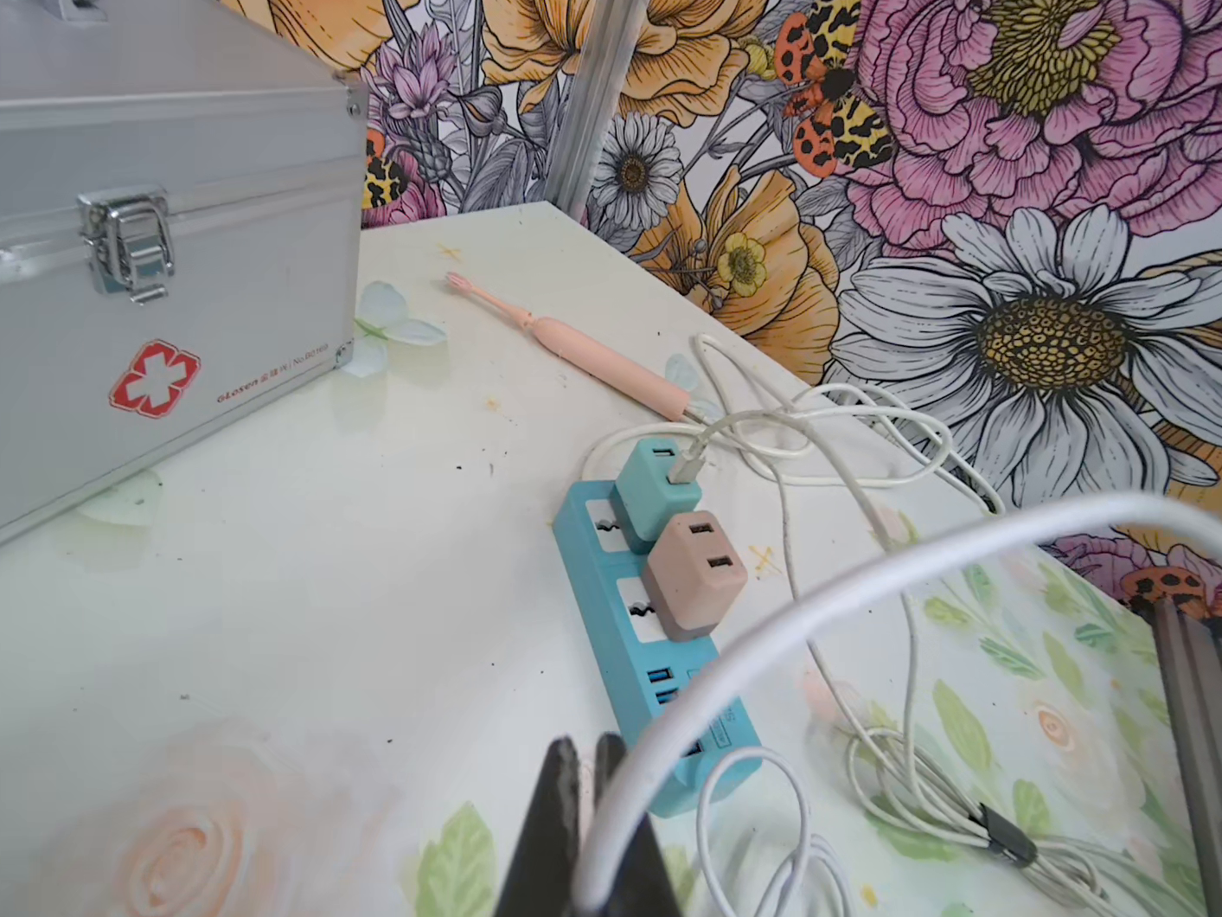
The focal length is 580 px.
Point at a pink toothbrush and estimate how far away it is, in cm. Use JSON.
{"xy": [572, 343], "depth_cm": 47.1}
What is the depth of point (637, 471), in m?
0.311
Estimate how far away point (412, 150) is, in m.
0.547
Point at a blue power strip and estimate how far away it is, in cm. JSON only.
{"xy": [647, 664], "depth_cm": 27.5}
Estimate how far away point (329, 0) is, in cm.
41.6
